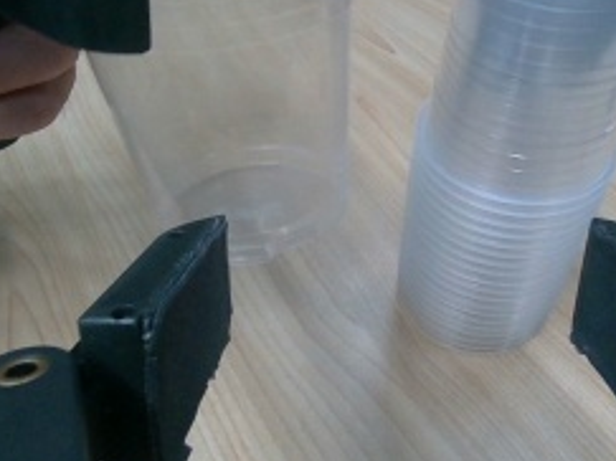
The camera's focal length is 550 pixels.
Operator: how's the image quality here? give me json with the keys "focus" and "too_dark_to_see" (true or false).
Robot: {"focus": "a bit soft", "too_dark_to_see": false}
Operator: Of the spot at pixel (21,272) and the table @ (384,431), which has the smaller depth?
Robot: the table @ (384,431)
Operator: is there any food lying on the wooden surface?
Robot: no, none in view
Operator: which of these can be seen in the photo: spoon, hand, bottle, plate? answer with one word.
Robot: hand
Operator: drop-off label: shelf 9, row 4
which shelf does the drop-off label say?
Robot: shelf 9
